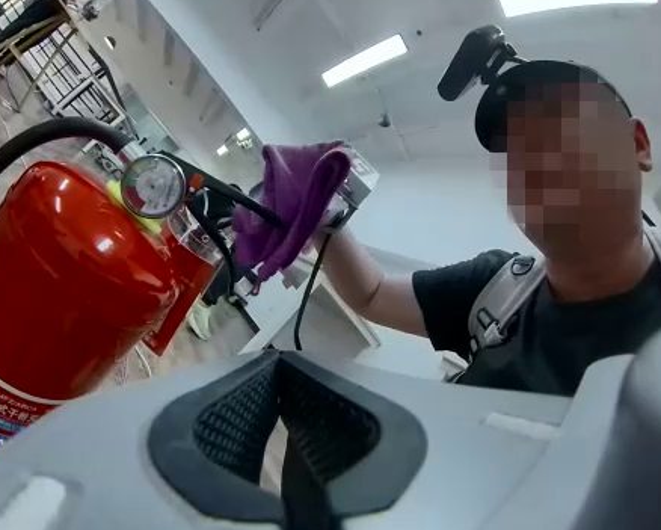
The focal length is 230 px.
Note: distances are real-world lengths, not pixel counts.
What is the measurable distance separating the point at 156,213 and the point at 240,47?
172.09 inches

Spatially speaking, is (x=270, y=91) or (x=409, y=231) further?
(x=270, y=91)

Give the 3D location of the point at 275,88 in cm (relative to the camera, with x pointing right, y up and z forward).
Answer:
(-79.8, 298.1, 311.9)

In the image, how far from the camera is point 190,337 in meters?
1.002

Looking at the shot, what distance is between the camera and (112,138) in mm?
83

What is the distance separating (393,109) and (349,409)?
337.0 centimetres

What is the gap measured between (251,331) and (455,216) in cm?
241.3

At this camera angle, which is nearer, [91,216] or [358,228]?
[91,216]

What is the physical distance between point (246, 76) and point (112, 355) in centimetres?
418.3

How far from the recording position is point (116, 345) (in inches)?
3.57

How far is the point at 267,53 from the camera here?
9.228ft

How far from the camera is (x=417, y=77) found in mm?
2137

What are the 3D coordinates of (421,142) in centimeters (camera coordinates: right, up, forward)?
(125.2, 154.6, 275.2)

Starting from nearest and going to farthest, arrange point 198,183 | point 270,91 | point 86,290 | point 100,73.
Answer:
point 86,290, point 198,183, point 100,73, point 270,91

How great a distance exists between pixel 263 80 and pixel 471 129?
315.6 centimetres

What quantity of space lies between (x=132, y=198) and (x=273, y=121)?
13.168ft

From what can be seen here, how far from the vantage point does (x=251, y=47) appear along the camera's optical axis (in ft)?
8.589

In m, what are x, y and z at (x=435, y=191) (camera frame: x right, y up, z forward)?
(1.171, 0.777, 2.420)

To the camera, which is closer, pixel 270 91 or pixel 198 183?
pixel 198 183

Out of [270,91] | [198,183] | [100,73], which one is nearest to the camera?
[198,183]

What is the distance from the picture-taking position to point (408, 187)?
8.806 ft

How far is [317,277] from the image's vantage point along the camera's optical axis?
1195 mm

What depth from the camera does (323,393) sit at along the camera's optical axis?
0.083m
